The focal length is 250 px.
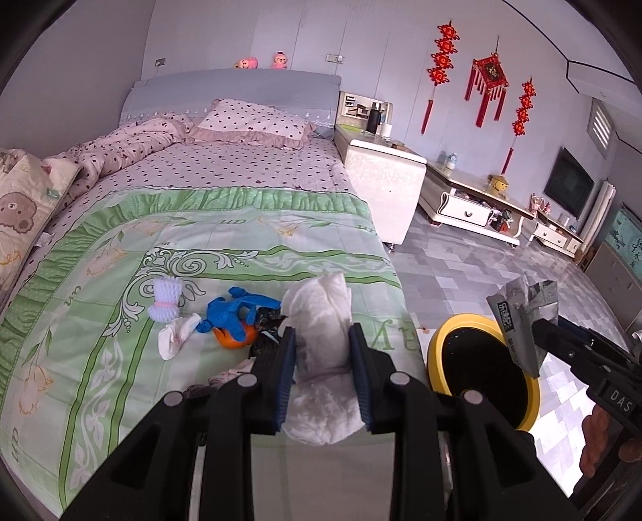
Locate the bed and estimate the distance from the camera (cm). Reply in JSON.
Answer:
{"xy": [225, 225], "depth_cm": 59.3}

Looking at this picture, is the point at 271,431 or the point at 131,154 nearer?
the point at 271,431

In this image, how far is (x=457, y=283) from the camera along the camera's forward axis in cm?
138.5

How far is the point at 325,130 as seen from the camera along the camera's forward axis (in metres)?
1.685

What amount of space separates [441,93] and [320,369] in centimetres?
271.9

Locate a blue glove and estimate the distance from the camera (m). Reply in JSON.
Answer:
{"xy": [232, 315], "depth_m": 0.319}

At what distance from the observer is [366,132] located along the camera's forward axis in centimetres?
166.5

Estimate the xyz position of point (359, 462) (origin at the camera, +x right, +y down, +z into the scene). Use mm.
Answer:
(46, 226, 229)

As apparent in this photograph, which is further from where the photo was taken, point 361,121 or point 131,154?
point 361,121

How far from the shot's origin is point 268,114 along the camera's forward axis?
1411 mm

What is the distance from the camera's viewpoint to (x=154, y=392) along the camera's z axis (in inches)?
9.80

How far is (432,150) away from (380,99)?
0.767m

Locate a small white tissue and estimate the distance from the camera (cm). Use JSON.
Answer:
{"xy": [177, 337], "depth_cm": 30.2}

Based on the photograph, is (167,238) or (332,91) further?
(332,91)

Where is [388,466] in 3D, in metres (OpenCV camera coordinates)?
(0.082, 0.237, 0.225)

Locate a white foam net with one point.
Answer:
(167, 299)

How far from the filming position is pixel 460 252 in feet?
5.636

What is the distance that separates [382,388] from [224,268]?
17.63 inches

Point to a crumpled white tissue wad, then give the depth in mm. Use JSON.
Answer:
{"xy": [325, 341], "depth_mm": 108}

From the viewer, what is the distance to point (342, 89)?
1775 mm

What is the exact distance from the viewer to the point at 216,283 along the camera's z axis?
0.432 meters

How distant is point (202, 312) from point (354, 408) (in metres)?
0.354
